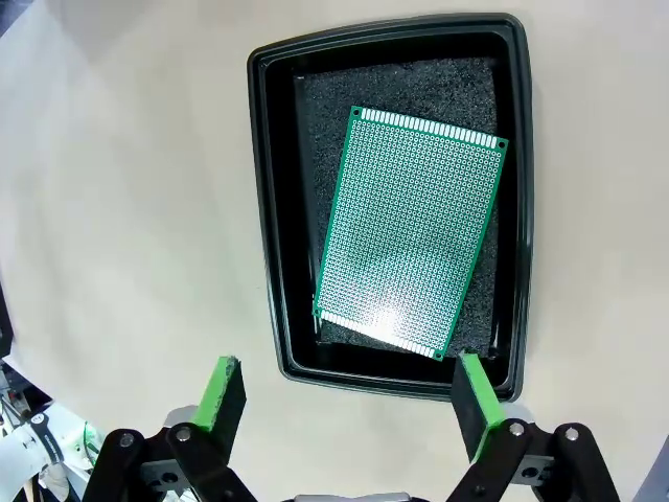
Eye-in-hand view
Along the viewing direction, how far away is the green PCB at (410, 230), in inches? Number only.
7.4
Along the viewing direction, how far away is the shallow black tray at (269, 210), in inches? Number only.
7.8
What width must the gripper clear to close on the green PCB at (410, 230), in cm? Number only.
7.9
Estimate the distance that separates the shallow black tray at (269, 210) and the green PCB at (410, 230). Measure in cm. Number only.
7.5
